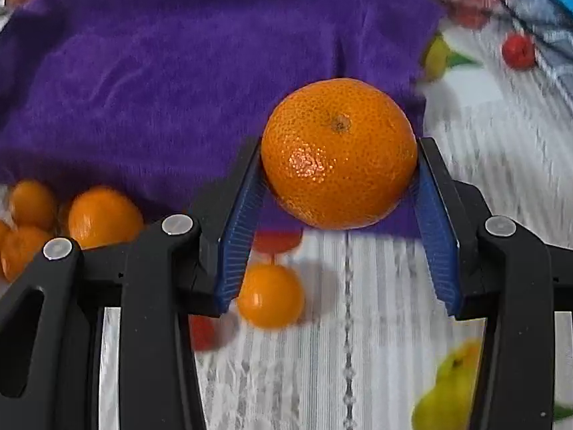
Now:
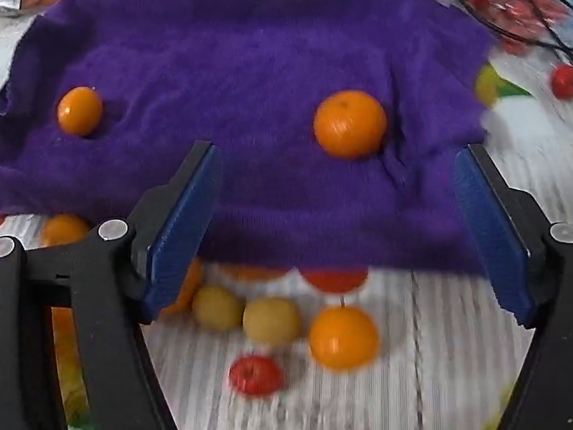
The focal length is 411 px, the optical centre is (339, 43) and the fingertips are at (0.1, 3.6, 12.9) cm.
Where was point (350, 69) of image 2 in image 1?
[302, 44]
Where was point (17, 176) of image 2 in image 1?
out of view
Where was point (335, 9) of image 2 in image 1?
out of view
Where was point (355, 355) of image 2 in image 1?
[276, 311]
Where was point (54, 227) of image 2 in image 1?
[19, 192]
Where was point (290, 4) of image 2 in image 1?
out of view
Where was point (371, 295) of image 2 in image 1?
[304, 257]
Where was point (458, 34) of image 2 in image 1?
[408, 8]
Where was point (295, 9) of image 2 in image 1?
out of view
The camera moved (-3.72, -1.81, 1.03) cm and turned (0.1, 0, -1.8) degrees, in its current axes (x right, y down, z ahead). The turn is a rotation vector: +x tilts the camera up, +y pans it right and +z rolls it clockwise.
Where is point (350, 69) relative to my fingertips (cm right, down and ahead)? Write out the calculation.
In image 1: (302, 44)
Lens distortion: small
Without the rotation = (302, 44) rotated by (-0.1, 0, 1.8) degrees = (302, 44)
Shift in x = 302 - 350 = -48 px
Pixels from centre = 302 - 339 = -37 px
Depth = (focal length * move right - pixels from centre * move ahead) / shift = (411 * (-3.72) - (-37) * 1.03) / (-48) = (-1528.92 - (-38.11)) / (-48) = -1490.81 / (-48) = 31.1 cm
Right of the camera = (x - centre x) * depth / focal length = (350 - 339) * 31.1 / 411 = 0.8 cm
Down from the camera = (y - centre y) * depth / focal length = (69 - 43) * 31.1 / 411 = 2.0 cm
Offset = (right, down, depth) - fingertips = (0.8, 2.0, 31.1) - (0.1, 3.6, 12.9) = (0.7, -1.6, 18.2) cm
Is that point where the fingertips would close? no
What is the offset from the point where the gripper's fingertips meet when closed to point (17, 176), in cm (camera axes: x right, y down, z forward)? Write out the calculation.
In image 1: out of view, so can't triangulate
Depth ~ 18.2 cm
Right of the camera ~ -19.4 cm
Down from the camera ~ 8.0 cm
Offset = (right, down, depth) - fingertips = (-19.4, 8.0, 18.2) - (0.1, 3.6, 12.9) = (-19.5, 4.4, 5.3) cm
Is that point where the fingertips would close? no
